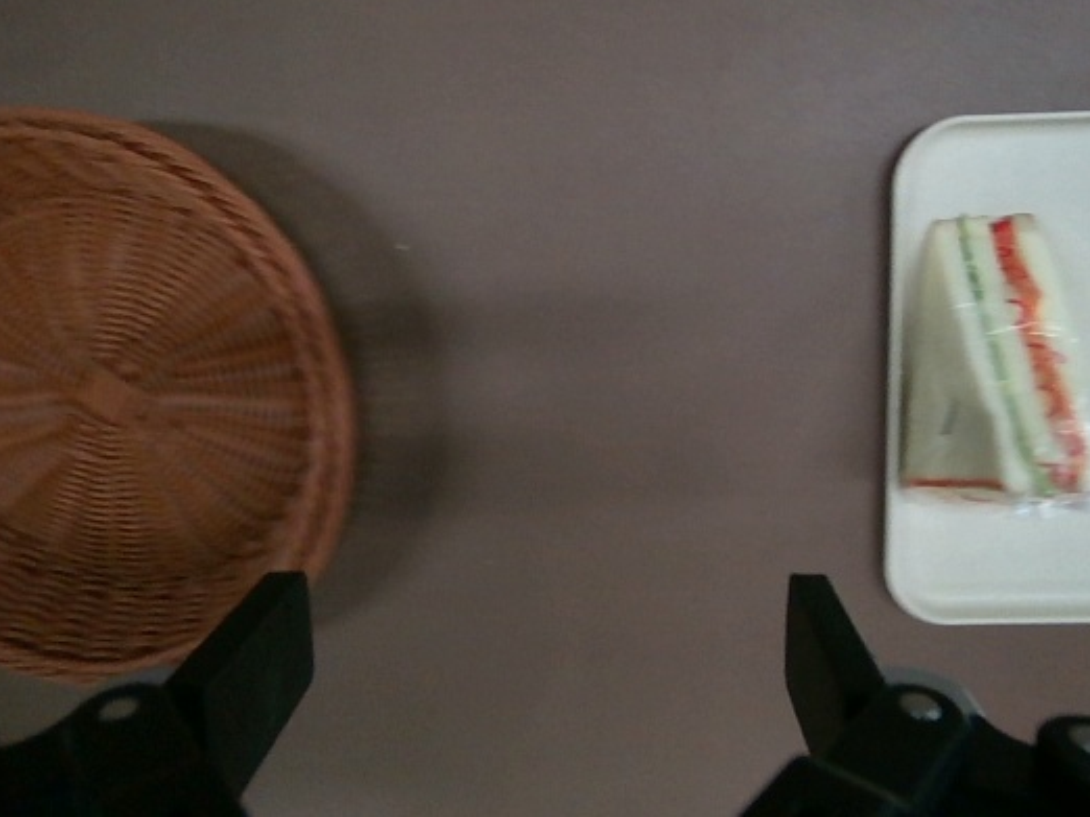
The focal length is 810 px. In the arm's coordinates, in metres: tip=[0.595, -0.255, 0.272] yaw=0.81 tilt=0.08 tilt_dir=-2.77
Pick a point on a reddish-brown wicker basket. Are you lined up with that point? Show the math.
Reddish-brown wicker basket: at (147, 400)
Spot straight below the gripper: (624, 357)
Gap right in the picture ~ -0.256 m
Gap up in the picture ~ -0.021 m
Picture right, in the arm's axes = (cos(yaw), sin(yaw)) = (cos(0.81), sin(0.81)) = (0.689, 0.724)
Picture up, in the arm's axes = (-sin(yaw), cos(yaw)) = (-0.724, 0.689)
Move = gap right * picture right + gap up * picture up = -0.256 * (0.689, 0.724) + (-0.021) * (-0.724, 0.689) = (-0.161, -0.200) m
Goal = tip + move = (0.595, -0.255) + (-0.161, -0.200) = (0.434, -0.455) m
Length of the move = sqrt((-0.161)**2 + (-0.200)**2) = 0.257 m
Lined up (within 0.02 m)? 0.257 >= 0.02, so no
